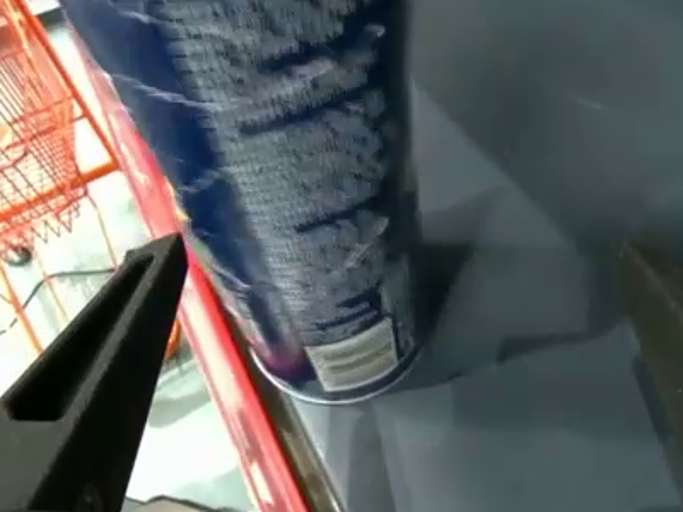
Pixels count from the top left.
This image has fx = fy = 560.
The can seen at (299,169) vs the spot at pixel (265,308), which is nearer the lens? The can seen at (299,169)
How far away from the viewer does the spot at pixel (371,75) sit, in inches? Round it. About 4in
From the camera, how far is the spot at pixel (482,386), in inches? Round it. About 8in
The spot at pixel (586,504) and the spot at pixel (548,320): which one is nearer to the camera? The spot at pixel (586,504)
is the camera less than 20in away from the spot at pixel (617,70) Yep
